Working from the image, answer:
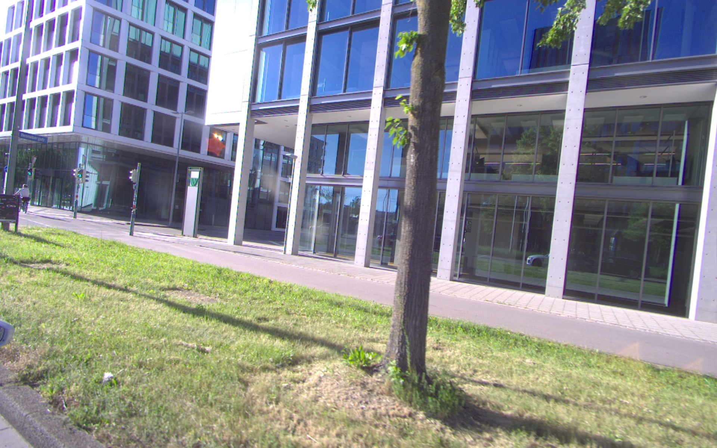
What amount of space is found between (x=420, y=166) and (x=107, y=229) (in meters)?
23.3

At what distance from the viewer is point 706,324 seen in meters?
9.84

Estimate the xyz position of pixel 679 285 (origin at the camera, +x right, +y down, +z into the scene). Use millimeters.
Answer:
(11469, 1782, 13256)

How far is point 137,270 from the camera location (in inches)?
300

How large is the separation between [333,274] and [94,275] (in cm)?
725

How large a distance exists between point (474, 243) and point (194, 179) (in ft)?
54.3

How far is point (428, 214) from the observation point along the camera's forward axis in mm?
3086

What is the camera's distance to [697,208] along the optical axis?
42.8 feet

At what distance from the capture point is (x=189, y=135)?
37366 mm

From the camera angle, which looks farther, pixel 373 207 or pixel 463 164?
pixel 373 207

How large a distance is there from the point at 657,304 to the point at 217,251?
57.2 ft

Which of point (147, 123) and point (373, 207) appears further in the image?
point (147, 123)

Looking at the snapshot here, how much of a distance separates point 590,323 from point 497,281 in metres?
7.70

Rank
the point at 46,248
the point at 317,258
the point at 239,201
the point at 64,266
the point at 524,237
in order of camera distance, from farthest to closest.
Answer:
the point at 239,201 > the point at 317,258 > the point at 524,237 > the point at 46,248 > the point at 64,266

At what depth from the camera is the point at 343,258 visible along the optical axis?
759 inches

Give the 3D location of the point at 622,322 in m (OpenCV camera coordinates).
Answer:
(6.51, 2.11, 9.15)

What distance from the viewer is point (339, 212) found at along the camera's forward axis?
18.9 metres

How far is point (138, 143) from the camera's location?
33.8m

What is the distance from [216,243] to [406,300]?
44.5 ft

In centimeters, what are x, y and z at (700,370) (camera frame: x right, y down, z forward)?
(545, 211, 590)

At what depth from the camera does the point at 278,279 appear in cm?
1059

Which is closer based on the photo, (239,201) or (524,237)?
(524,237)

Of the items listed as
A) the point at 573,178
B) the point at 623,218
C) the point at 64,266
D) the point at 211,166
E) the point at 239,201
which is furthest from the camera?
the point at 211,166
